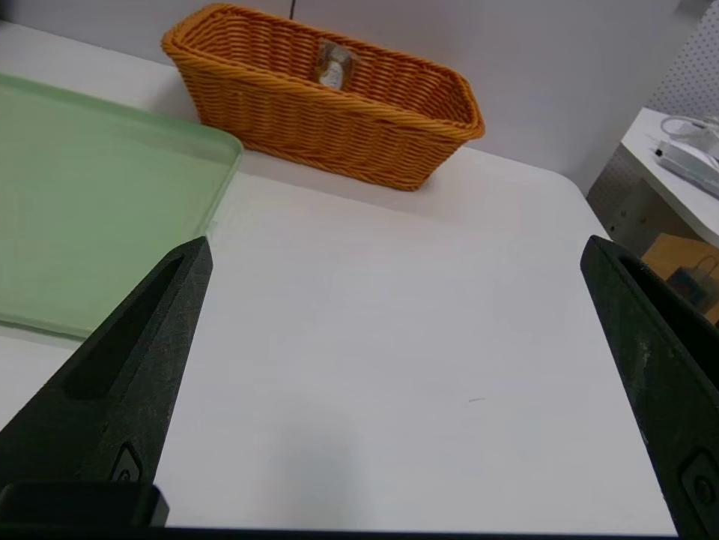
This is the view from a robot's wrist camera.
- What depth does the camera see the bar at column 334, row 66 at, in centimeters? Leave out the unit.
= 51.0
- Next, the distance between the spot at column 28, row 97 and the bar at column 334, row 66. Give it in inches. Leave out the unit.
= 11.5
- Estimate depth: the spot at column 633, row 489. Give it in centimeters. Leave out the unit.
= 28.7
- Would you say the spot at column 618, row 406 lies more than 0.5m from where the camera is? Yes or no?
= No.
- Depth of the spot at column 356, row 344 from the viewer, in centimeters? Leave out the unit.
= 31.6
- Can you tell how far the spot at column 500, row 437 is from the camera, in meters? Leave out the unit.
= 0.290
